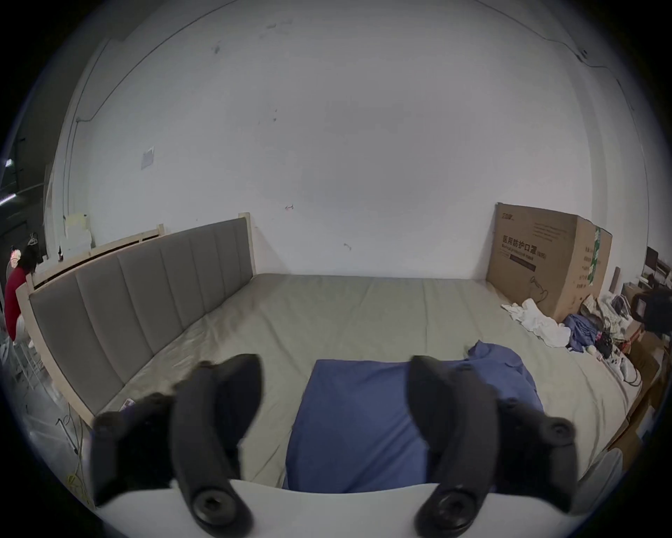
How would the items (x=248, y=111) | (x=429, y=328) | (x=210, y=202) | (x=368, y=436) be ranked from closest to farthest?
(x=368, y=436)
(x=429, y=328)
(x=248, y=111)
(x=210, y=202)

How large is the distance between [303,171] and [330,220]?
1.051ft

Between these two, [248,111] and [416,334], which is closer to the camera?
[416,334]

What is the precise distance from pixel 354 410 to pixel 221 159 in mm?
1430

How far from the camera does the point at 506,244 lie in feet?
2.834

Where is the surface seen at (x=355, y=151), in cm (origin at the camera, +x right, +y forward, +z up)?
(10.6, 94.9, 64.0)

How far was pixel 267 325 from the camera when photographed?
675 millimetres

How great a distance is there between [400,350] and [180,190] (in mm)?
1668

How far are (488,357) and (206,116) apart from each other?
1928 mm

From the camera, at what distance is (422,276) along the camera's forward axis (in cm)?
113.8

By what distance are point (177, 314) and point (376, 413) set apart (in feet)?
2.357

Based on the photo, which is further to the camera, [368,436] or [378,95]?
[378,95]

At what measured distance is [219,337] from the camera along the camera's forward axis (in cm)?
58.8

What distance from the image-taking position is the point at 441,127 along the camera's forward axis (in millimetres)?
829

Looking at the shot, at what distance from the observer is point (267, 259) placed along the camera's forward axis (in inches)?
47.79

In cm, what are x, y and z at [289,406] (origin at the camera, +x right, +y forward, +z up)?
(-10.3, 36.8, -30.5)

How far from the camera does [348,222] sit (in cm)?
108.7

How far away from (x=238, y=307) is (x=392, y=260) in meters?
0.853

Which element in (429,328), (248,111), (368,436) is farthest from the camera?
(248,111)

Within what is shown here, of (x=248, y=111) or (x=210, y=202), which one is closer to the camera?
(x=248, y=111)

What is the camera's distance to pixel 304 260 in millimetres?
1189

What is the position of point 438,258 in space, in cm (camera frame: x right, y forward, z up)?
(60.8, 108.9, 6.7)

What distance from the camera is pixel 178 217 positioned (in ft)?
3.838
